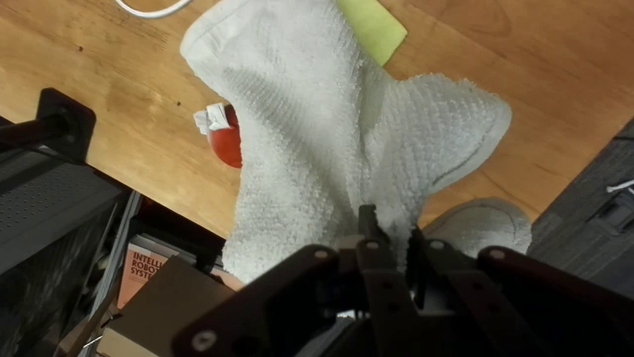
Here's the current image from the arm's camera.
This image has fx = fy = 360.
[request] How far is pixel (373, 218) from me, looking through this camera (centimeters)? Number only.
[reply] 15.2
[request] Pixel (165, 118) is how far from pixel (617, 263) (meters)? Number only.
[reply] 1.698
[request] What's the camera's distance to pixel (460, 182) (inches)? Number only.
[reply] 17.5
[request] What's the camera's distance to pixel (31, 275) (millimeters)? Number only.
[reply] 1176
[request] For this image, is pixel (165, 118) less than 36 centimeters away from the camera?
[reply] No.
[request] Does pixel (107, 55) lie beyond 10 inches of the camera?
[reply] Yes.
